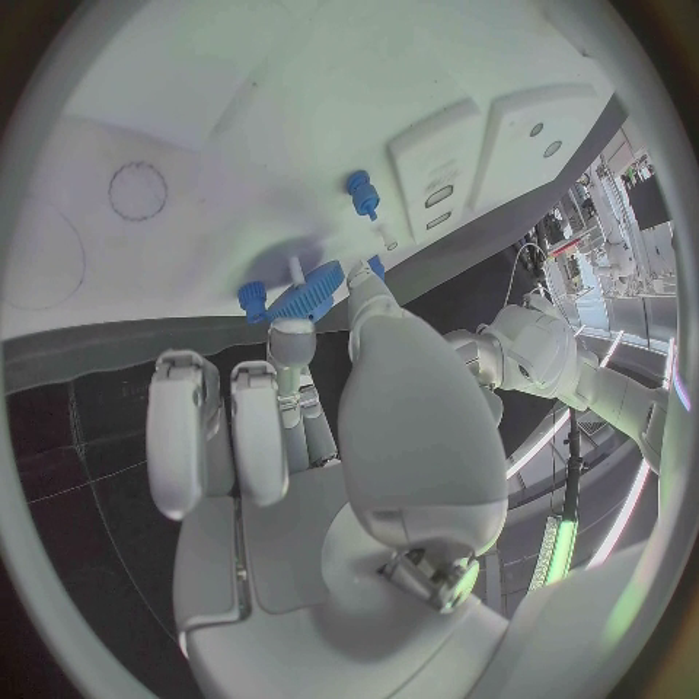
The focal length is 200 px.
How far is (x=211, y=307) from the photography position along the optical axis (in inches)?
5.44

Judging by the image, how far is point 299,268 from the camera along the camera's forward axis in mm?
140

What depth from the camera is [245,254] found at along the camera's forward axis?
10.9 cm

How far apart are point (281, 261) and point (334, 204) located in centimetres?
5.2

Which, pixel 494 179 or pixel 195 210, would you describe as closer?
pixel 195 210

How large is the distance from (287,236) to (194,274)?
2.45 inches

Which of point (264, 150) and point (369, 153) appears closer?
point (264, 150)

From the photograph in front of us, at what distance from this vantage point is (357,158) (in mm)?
83

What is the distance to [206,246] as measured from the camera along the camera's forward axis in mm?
86

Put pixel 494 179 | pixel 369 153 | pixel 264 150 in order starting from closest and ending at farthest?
pixel 264 150 < pixel 369 153 < pixel 494 179

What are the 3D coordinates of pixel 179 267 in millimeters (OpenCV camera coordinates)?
(-92, -37, 85)

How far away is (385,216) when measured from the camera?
14.0cm

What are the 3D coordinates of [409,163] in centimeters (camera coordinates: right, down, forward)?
(3.7, -8.2, 8.7)

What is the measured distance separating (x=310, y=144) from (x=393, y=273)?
0.729ft

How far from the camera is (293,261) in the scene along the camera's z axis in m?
0.14

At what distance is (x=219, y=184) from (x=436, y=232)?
20.0 cm

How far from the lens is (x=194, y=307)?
0.12m

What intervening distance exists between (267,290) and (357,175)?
0.352ft

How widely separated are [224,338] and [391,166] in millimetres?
223

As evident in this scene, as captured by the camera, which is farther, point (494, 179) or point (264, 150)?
point (494, 179)

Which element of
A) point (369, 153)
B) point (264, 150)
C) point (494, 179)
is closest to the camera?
point (264, 150)

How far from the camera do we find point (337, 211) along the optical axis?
4.57 inches

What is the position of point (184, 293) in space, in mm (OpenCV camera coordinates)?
(-107, -30, 105)
